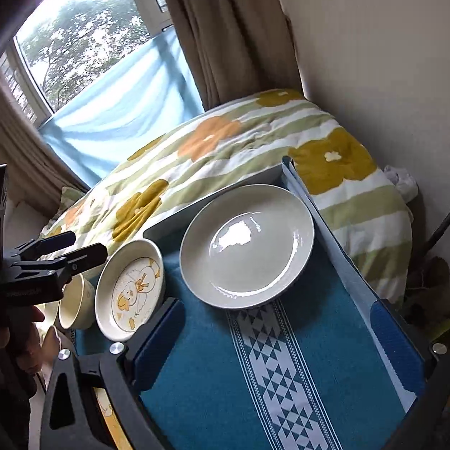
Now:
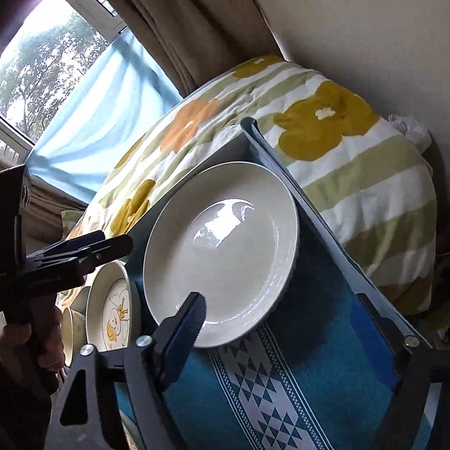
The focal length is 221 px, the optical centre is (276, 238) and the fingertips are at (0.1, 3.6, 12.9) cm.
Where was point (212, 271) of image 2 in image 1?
[239, 259]
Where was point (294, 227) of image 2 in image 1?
[311, 237]
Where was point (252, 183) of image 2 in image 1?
[279, 203]
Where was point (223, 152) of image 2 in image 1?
[260, 176]
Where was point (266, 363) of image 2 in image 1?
[276, 328]
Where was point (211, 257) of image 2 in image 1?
[239, 249]
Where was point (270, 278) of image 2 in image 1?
[286, 269]
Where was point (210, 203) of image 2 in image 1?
[242, 212]
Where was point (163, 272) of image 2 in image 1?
[197, 254]
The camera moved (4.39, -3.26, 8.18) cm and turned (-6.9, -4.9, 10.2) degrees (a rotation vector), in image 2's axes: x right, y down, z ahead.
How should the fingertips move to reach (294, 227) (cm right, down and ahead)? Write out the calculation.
In image 1: (311, 237)
Lens distortion: small
With the camera's turn undone = (311, 237) rotated by (6.9, 4.9, -10.2) degrees = (328, 202)
Parallax in x = 328 - 294 = 34 px
Pixels from centre = 328 - 276 = 52 px
Depth = (focal length * move right - pixels from centre * move ahead) / parallax = (221 * 4.39 - 52 * 8.18) / 34 = (970.19 - 425.36) / 34 = 544.83 / 34 = 16.0 cm
Right of the camera = (x - centre x) * depth / focal length = (294 - 276) * 16.0 / 221 = 1.3 cm
Down from the camera = (y - centre y) * depth / focal length = (227 - 238) * 16.0 / 221 = -0.8 cm
Offset = (right, down, depth) - fingertips = (1.3, -0.8, 16.0) - (0.1, 3.6, 12.9) = (1.2, -4.4, 3.1) cm
Is that point where the fingertips would close? no
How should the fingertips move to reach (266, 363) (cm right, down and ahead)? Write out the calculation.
In image 1: (276, 328)
Lens distortion: too large to triangulate
Estimated depth: about 16.0 cm
Right of the camera: about -0.8 cm
Down from the camera: about 10.2 cm
Offset = (right, down, depth) - fingertips = (-0.8, 10.2, 16.0) - (0.1, 3.6, 12.9) = (-0.9, 6.6, 3.1) cm
Is that point where the fingertips would close? no
